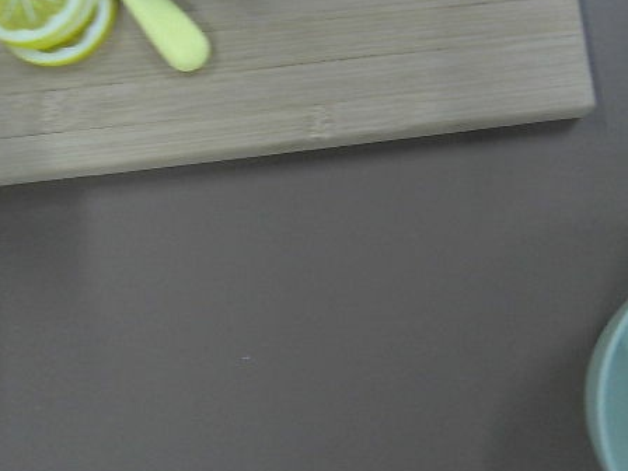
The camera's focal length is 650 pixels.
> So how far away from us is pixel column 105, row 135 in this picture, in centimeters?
32.5cm
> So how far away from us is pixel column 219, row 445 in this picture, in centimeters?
32.6cm
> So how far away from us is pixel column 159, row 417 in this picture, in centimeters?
32.7cm
